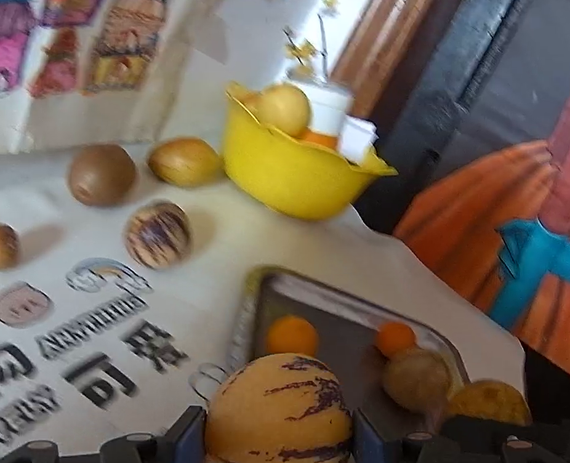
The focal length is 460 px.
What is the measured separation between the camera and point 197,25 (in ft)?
1.431

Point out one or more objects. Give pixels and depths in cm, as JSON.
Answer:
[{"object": "yellow-brown mango", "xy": [186, 162], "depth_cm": 45.3}, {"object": "brown round fruit", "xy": [101, 174], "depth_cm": 34.7}, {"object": "steel tray", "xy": [269, 305], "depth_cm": 35.2}, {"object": "yellow bowl", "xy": [287, 170], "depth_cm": 47.6}]

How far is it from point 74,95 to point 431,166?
65.0 cm

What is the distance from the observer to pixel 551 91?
70.1 cm

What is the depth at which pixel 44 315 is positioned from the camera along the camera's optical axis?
0.776 feet

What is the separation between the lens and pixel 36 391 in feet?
0.621

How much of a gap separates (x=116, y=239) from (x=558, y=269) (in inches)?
31.18

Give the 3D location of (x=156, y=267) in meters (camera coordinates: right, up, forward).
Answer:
(-0.092, -0.024, 0.317)

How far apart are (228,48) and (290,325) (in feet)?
1.185

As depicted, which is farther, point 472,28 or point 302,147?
point 472,28

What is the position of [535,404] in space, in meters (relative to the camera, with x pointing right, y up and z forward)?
(0.559, -0.360, 0.845)

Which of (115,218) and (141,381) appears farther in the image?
(115,218)

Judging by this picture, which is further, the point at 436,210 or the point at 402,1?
the point at 436,210

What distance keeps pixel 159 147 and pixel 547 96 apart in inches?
26.45

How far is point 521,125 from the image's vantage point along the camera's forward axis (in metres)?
0.737

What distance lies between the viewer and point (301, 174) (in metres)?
0.476

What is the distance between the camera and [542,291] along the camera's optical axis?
0.792 m

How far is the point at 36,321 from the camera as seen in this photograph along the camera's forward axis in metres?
0.229
